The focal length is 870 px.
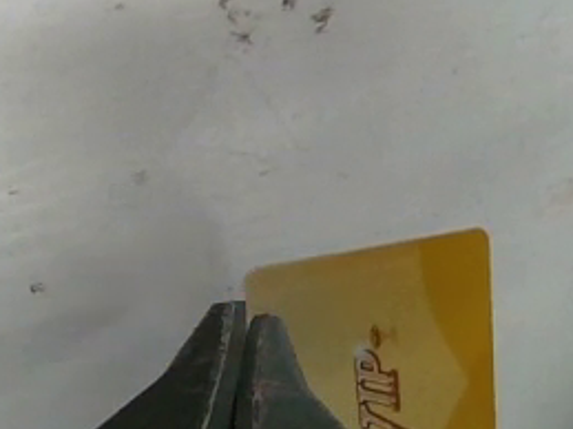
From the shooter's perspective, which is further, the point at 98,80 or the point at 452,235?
the point at 452,235

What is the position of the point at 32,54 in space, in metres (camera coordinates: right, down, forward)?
(-0.046, -0.029, 0.156)

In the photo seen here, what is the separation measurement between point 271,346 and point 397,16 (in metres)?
0.08

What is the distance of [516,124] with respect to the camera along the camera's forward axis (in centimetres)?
18.3

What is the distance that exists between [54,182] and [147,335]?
0.04 meters

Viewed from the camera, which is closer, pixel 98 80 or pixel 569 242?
pixel 98 80

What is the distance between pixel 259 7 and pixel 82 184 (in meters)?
0.05

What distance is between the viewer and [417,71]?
175 mm

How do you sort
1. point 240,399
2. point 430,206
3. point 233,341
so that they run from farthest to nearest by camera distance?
point 430,206 → point 233,341 → point 240,399

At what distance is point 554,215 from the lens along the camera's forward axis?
191mm

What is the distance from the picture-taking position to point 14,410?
172mm

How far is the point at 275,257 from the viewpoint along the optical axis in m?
0.18

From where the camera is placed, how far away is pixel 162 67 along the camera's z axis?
16.2cm

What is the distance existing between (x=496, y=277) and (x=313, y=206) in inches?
1.80

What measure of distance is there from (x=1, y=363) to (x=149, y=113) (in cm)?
5.7

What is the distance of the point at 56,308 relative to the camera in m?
0.17

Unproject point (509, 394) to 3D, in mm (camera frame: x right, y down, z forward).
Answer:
(51, 41, 199)

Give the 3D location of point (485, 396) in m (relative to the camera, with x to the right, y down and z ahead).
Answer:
(0.045, 0.042, 0.198)

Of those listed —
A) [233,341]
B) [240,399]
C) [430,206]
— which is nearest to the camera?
[240,399]

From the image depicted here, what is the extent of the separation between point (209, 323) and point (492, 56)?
85 mm

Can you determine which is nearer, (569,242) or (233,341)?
(233,341)

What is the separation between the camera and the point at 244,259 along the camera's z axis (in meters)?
0.18

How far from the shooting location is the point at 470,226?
0.19m
